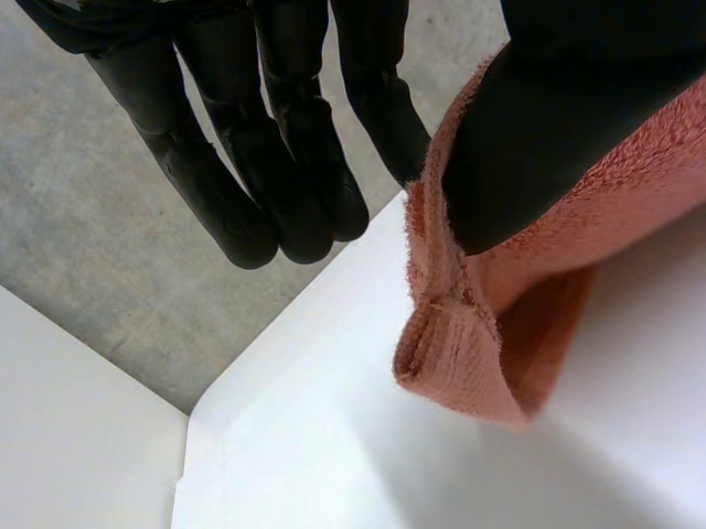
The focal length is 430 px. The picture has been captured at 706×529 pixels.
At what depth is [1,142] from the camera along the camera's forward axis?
0.517 metres

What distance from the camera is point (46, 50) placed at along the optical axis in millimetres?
492
